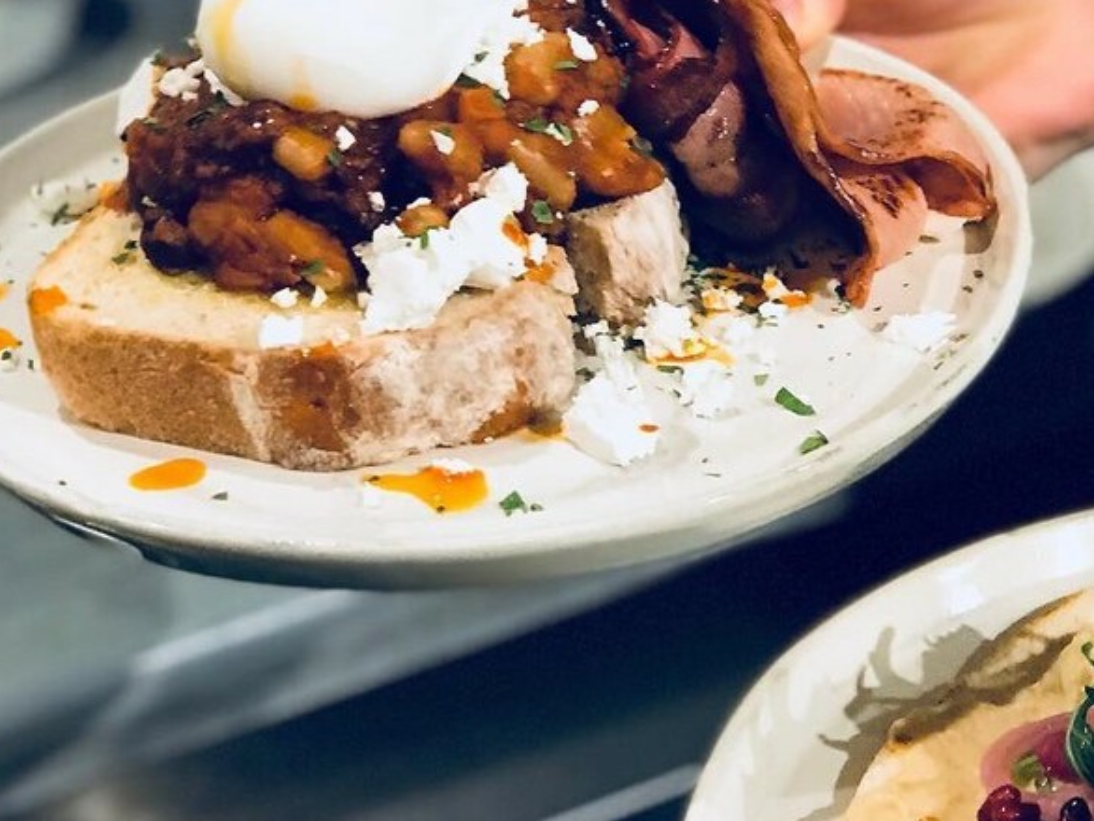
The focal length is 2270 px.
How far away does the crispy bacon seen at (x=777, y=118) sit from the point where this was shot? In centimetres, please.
about 52 centimetres
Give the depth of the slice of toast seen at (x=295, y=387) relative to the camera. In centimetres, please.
about 46 centimetres
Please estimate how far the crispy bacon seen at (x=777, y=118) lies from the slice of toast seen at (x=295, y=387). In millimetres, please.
about 128 millimetres
